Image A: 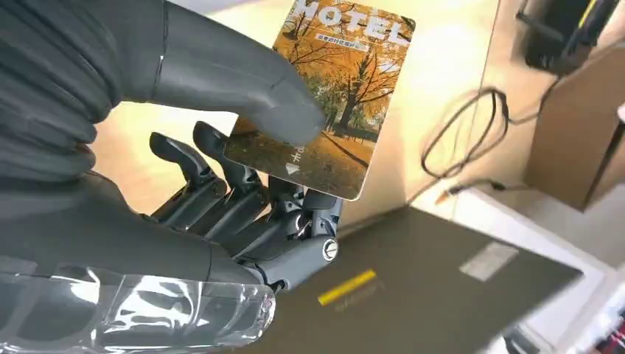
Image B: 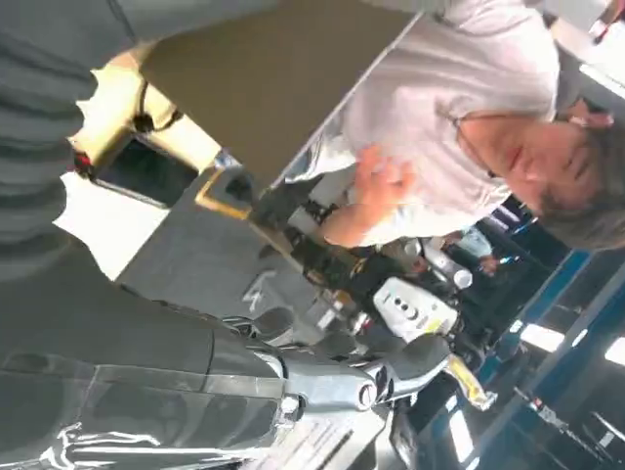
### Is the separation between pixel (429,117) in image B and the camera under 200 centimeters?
Yes

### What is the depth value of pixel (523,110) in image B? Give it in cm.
66.2

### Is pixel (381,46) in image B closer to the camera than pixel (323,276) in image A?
Yes

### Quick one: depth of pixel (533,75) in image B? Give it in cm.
63.1

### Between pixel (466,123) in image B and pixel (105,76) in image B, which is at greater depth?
pixel (466,123) in image B

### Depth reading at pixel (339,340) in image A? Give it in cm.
32.5

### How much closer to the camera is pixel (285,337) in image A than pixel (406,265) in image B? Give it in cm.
192.2

